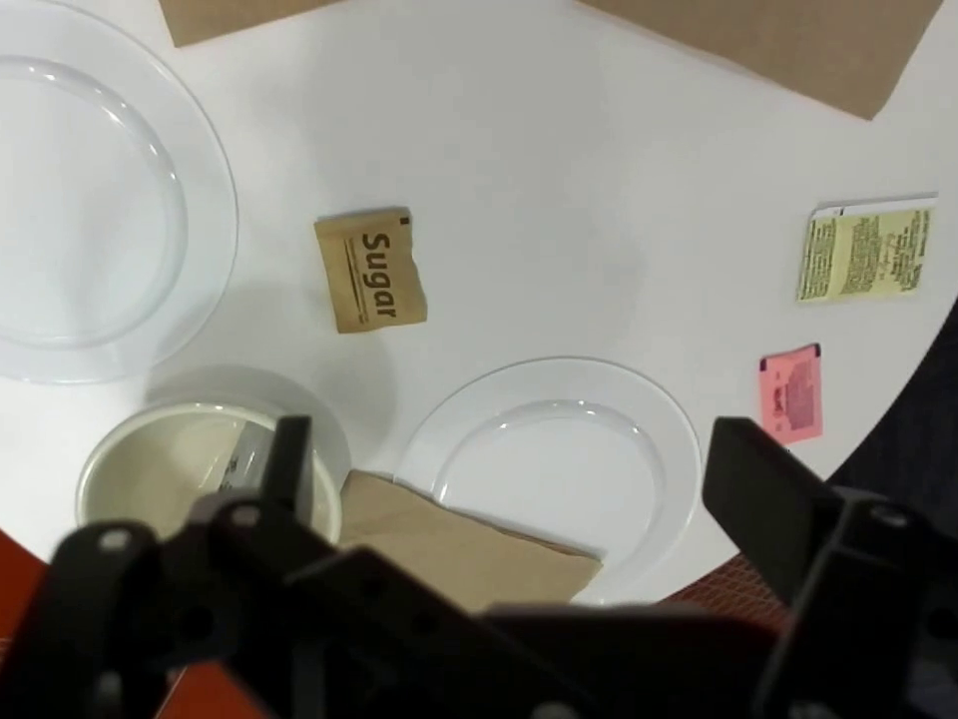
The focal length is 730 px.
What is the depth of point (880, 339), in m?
0.41
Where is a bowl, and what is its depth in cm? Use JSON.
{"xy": [135, 469], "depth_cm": 36.9}
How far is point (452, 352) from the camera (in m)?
0.40
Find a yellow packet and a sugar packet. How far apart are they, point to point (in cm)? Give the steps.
Yellow packet: pixel (867, 249), depth: about 39.0 cm
Sugar packet: pixel (371, 270), depth: about 37.8 cm
Offset in the image plane: about 26.4 cm
Depth offset = 39.0 - 37.8 = 1.2 cm
Straight-line distance = sqrt(offset in the image plane^2 + depth offset^2) = sqrt(26.4^2 + 1.2^2) = 26.4 cm
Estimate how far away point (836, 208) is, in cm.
38.1
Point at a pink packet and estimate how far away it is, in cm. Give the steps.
Location: (790, 394)
Opposite edges: (760, 395), (821, 393)
Apparent size = sqrt((821 - 760)^2 + (395 - 393)^2) = 61 px
True size: about 3.7 cm
Depth = focal length * true size / apparent size = 730 * 3.7 / 61 = 44.3 cm
